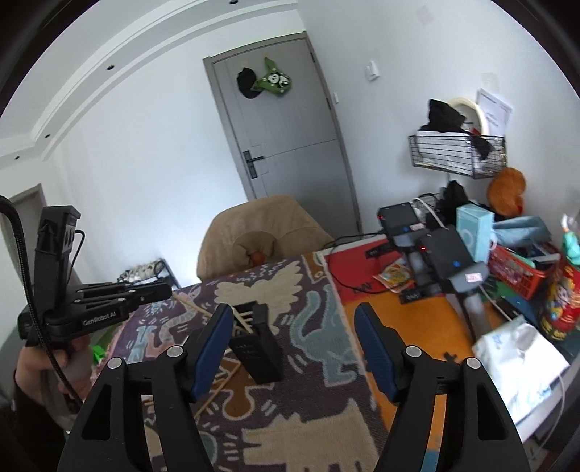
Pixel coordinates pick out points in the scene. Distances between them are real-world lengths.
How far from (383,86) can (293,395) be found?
1.116 m

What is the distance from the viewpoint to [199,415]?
27.9 cm

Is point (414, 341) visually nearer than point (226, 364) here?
Yes

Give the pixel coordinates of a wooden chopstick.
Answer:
(190, 304)

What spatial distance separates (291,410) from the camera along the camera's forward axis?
0.269 metres

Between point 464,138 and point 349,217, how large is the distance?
5.422 feet

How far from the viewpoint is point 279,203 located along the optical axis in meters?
0.817

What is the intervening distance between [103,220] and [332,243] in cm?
241.2

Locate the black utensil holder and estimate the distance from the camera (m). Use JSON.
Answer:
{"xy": [261, 349], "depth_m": 0.288}

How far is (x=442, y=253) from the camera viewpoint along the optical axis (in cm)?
30.3

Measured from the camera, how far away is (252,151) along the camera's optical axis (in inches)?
64.88

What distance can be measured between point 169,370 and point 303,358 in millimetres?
327

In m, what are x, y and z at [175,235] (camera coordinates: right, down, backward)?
(-1.116, -0.138, -1.896)

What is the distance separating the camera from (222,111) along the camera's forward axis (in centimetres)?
147.2

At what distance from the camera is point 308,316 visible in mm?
443

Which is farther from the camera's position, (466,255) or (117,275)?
(117,275)

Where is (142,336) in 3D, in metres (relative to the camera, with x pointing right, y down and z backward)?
(-0.448, 0.257, -0.516)

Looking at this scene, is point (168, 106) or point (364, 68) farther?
point (168, 106)

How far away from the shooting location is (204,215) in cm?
184.1
